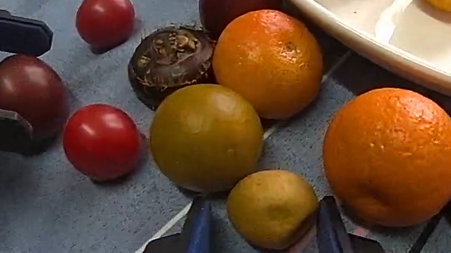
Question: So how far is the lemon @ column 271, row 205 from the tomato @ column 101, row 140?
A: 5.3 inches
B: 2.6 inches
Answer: B

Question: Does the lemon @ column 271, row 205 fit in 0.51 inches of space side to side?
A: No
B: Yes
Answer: A

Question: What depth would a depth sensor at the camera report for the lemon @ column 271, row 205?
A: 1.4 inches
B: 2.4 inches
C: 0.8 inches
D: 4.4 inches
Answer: D

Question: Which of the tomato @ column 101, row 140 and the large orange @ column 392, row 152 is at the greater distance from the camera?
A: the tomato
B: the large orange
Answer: A

